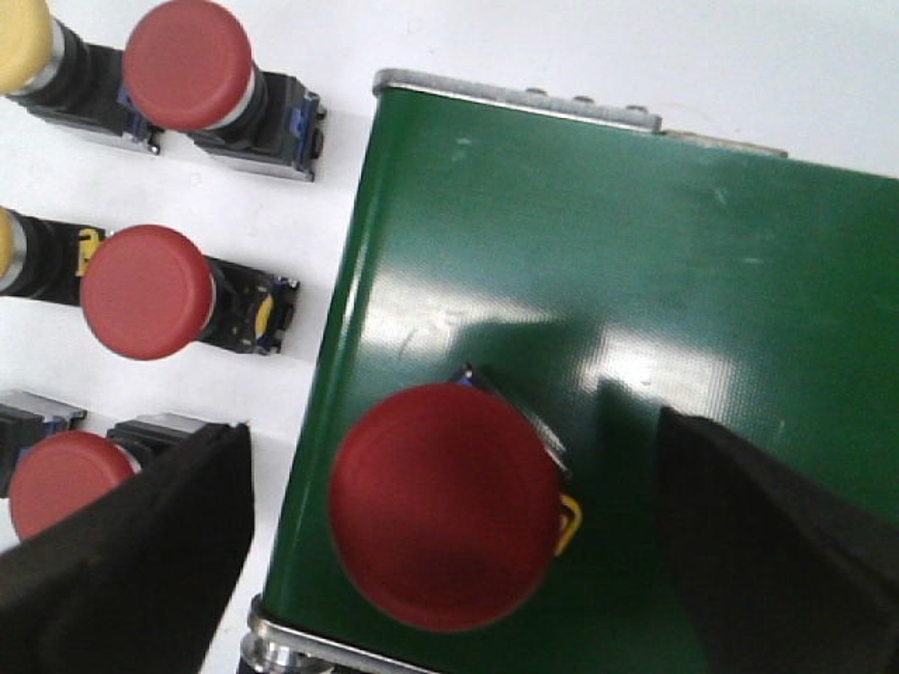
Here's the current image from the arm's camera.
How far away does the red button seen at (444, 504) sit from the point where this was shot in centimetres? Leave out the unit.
10.8
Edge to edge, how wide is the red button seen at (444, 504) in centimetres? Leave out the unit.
3.7
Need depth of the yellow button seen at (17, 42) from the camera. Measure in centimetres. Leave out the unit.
20.4
